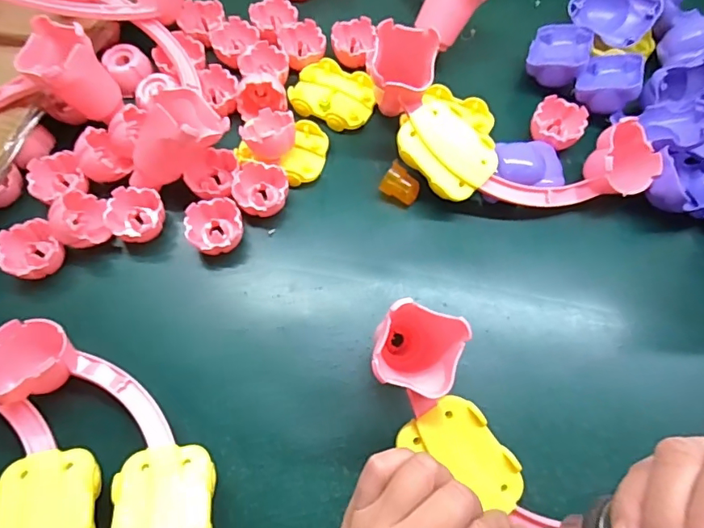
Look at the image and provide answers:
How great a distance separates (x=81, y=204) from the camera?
423mm

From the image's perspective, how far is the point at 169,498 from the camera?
1.058 ft

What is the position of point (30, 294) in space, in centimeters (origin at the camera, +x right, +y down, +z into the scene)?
(-27.9, 2.6, 41.8)

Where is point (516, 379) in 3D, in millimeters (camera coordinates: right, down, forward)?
(133, 94, 400)

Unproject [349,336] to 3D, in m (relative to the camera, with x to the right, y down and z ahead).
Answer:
(-0.003, 0.061, 0.414)

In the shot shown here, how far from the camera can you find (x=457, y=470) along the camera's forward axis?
1.081 feet

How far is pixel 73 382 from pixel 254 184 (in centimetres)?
22.5

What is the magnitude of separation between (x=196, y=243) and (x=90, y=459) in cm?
18.2

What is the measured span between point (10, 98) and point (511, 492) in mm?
520

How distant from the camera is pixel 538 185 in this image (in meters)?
0.456

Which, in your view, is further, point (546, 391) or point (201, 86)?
point (201, 86)

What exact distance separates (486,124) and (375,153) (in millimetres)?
113

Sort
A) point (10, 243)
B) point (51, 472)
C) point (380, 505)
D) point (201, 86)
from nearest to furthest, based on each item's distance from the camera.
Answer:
point (380, 505) → point (51, 472) → point (10, 243) → point (201, 86)

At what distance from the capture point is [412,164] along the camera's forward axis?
434 mm

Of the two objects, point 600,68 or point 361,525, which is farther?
point 600,68

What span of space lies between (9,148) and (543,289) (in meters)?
0.489

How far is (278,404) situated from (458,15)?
1.301 feet

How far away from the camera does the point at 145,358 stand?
399 millimetres

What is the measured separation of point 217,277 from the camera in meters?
0.434

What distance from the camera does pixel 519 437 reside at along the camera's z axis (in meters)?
0.382

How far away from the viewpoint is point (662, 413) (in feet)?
1.276

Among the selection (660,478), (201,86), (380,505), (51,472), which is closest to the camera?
(660,478)

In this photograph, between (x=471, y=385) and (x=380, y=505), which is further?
(x=471, y=385)
